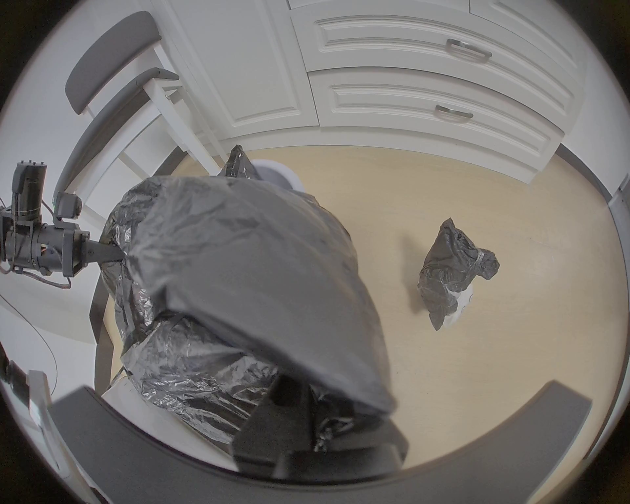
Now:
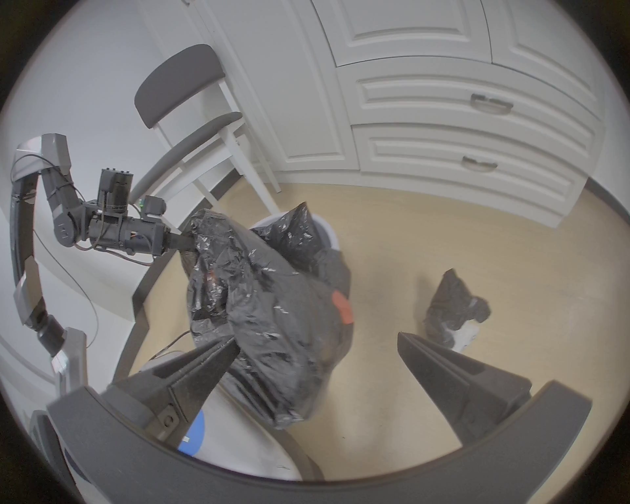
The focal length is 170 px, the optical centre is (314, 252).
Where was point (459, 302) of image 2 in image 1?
[464, 257]
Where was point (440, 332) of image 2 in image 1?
[443, 296]
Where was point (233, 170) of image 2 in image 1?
[175, 147]
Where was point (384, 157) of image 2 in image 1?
[346, 107]
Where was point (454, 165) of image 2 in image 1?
[426, 115]
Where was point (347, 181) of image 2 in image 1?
[305, 141]
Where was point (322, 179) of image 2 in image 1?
[276, 141]
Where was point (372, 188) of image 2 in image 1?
[335, 145]
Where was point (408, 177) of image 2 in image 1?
[374, 130]
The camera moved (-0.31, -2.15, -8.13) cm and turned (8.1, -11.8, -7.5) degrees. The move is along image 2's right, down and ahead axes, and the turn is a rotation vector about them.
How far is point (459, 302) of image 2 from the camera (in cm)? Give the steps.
Match in image 1: (464, 257)
Lens distortion: too large to triangulate
Estimated depth ≈ 21.2 cm
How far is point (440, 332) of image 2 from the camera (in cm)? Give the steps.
Match in image 1: (443, 296)
Lens distortion: too large to triangulate
Estimated depth ≈ 23.7 cm
